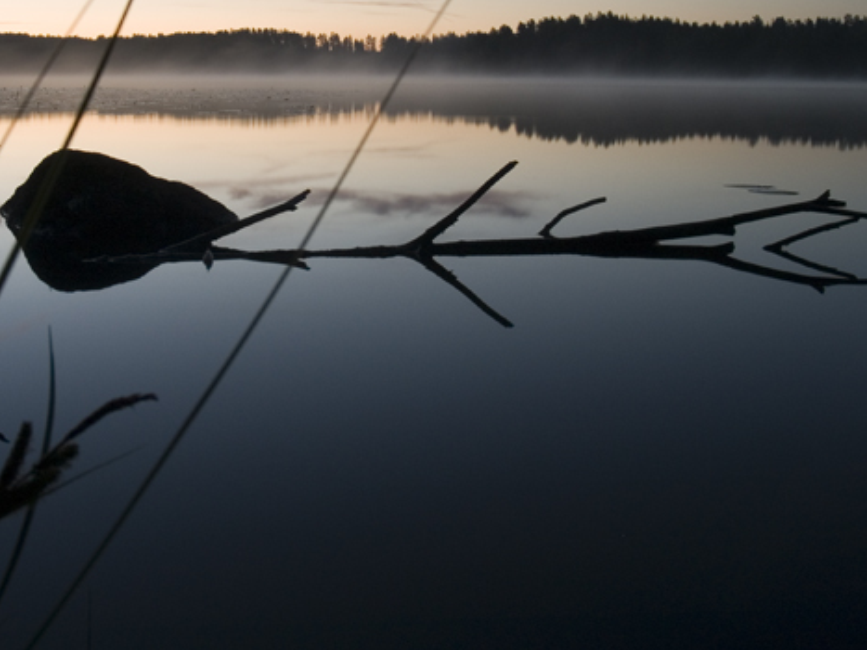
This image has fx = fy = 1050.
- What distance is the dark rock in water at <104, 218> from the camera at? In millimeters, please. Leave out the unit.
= 3577
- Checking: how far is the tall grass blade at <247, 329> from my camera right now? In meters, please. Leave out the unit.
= 0.895
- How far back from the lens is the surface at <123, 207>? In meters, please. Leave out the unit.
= 3.595
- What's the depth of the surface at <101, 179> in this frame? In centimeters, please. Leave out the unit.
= 361.6
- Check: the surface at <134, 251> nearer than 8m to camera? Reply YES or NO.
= YES
